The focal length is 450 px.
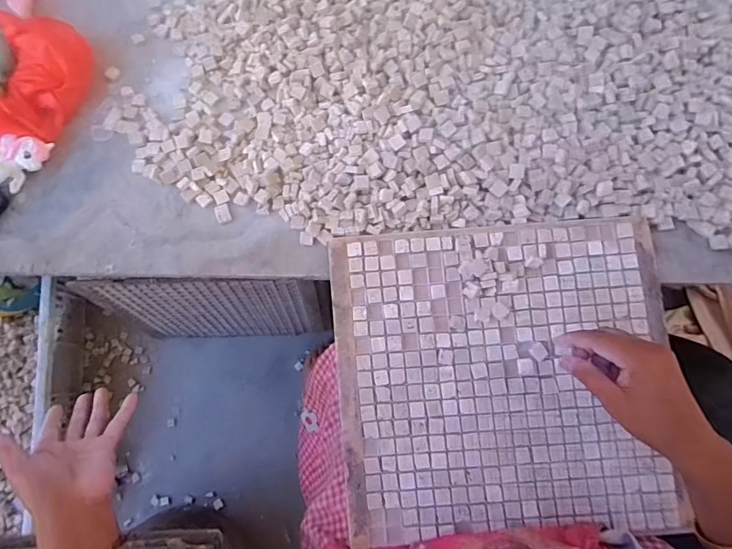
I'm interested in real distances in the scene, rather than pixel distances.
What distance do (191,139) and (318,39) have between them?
197mm

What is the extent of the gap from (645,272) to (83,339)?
1031mm

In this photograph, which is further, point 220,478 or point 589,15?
point 220,478

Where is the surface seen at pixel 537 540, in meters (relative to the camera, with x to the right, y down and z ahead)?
(0.149, 0.232, 0.416)

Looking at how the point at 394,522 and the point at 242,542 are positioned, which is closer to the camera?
the point at 394,522

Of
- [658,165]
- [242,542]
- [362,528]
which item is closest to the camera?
[362,528]

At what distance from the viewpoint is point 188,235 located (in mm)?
503

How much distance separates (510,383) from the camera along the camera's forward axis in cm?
48.1

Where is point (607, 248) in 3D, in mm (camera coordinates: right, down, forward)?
(258, -29, 500)

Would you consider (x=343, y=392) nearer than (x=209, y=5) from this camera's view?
Yes

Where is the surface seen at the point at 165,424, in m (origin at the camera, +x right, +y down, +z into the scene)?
(-0.415, 0.308, 0.912)

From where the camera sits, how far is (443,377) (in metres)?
0.48

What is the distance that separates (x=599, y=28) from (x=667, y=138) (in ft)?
0.51

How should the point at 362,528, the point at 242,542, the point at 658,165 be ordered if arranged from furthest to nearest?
1. the point at 242,542
2. the point at 658,165
3. the point at 362,528

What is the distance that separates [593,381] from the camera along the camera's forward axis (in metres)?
0.40

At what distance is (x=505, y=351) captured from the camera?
1.590ft

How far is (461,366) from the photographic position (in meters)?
0.48

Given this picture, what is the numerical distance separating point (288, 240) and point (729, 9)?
64.4 centimetres

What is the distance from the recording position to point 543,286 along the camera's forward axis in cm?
49.2

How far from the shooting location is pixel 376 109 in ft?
1.68

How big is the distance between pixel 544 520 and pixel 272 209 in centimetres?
42.7

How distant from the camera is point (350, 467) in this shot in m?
0.47

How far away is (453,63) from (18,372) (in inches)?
36.89
